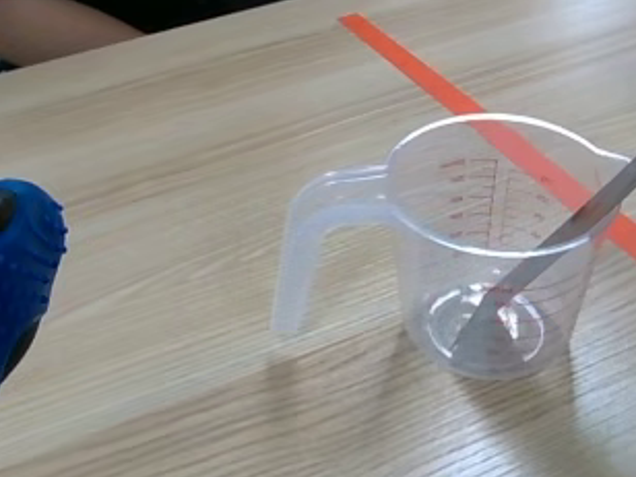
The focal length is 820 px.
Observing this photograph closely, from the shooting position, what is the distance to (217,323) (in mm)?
394

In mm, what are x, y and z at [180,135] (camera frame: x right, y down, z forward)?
(-91, -69, 536)

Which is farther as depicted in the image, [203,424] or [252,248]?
[252,248]

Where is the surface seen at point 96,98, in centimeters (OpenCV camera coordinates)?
(-16.3, -10.4, 58.9)

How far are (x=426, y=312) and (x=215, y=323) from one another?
11.1 cm

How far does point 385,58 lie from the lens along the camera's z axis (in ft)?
1.965

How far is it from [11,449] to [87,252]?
129 mm

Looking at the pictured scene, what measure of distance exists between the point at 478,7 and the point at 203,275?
1.200 ft

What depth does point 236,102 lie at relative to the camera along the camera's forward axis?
0.566 m

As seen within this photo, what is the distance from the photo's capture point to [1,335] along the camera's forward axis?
0.336 ft

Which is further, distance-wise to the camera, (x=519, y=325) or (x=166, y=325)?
(x=166, y=325)

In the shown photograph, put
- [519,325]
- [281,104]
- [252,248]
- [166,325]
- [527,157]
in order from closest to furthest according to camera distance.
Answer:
1. [519,325]
2. [527,157]
3. [166,325]
4. [252,248]
5. [281,104]

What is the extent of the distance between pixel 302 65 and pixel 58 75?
0.192m

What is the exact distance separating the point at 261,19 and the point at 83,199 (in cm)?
26.2

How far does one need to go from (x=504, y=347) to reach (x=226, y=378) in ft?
0.401

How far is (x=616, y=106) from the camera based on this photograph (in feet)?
1.704

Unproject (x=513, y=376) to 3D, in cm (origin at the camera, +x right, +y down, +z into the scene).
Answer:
(8.3, 5.8, 35.0)

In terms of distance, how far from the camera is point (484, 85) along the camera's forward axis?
555 mm

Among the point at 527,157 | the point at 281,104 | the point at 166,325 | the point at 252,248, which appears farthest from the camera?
the point at 281,104

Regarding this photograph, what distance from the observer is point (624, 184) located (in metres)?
0.286

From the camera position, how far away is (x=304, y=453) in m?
0.332

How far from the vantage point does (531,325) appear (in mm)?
324

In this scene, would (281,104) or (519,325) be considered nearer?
(519,325)
